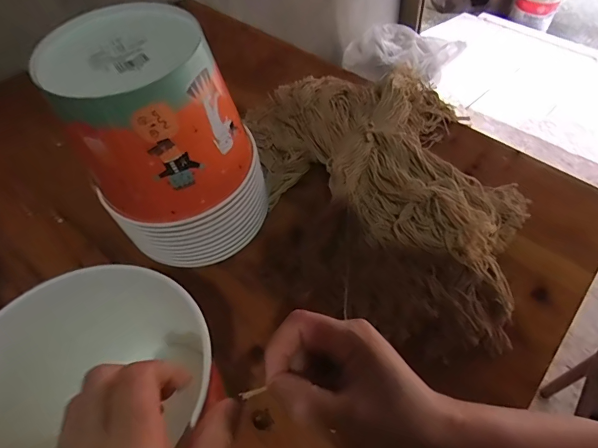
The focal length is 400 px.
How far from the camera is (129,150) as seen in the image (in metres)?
0.33

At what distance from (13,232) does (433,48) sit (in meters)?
1.12

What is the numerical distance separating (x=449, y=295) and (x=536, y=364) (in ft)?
0.34

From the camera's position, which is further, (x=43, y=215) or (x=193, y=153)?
(x=43, y=215)

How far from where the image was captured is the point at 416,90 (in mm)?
532

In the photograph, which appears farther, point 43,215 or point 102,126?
point 43,215

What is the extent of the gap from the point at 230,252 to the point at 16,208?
27.7cm

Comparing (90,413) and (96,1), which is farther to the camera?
(96,1)

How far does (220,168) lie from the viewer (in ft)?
1.24

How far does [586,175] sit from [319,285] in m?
1.44

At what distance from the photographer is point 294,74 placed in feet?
2.08

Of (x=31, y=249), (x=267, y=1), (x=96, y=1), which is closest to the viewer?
(x=31, y=249)

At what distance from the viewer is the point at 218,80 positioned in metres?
0.37

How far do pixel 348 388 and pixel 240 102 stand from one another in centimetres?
47.4

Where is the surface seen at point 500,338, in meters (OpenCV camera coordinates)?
(0.196, 0.111, 0.370)

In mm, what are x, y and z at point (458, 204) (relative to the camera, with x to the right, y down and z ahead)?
(157, -19, 377)

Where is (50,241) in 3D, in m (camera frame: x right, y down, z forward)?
(-0.287, 0.021, 0.493)

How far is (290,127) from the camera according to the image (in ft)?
1.78

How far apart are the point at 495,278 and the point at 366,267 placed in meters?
0.13

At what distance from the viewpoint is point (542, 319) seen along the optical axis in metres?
0.38

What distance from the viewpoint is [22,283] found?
0.46m

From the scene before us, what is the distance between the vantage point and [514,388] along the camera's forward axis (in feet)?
1.15

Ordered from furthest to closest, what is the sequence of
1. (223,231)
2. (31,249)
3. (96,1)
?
(96,1)
(31,249)
(223,231)
